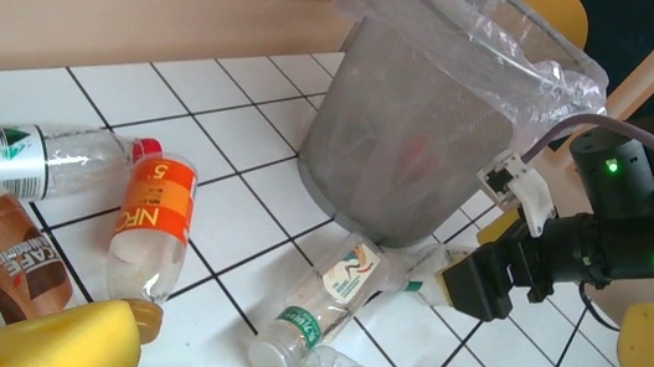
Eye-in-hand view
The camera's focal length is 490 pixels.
Question: If the orange-labelled bottle seen at <152, 218> stays put, which way does the brown-labelled bottle seen at <11, 257> go to reach it, right or left?
Answer: right

Question: Along the gripper's pointing axis, does a displacement of 400 millimetres leave the fingertips short of the plane level with the brown-labelled bottle seen at <11, 257>? True or false?
Answer: false

